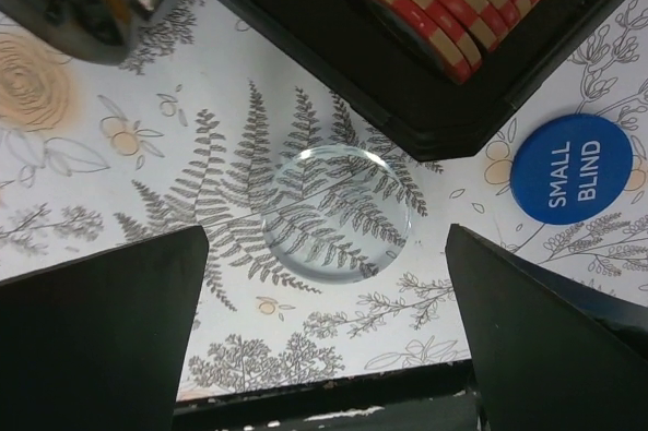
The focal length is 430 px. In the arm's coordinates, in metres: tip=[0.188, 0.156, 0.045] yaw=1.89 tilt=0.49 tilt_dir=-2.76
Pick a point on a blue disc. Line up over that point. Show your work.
Blue disc: at (572, 167)
Where the gripper would land: (328, 195)
Gap right in the picture ~ 0.100 m
Gap up in the picture ~ 0.014 m
Picture right, in the arm's axes = (cos(yaw), sin(yaw)) = (cos(1.89), sin(1.89)) = (-0.314, 0.949)
Picture up, in the arm's axes = (-sin(yaw), cos(yaw)) = (-0.949, -0.314)
Move = gap right * picture right + gap up * picture up = 0.100 * (-0.314, 0.949) + 0.014 * (-0.949, -0.314) = (-0.045, 0.091) m
Goal = tip + move = (0.188, 0.156) + (-0.045, 0.091) = (0.143, 0.247) m
Distance to move = sqrt((-0.045)**2 + 0.091**2) = 0.102 m
Lined up before moving (within 0.02 m)? 0.102 >= 0.02, so no
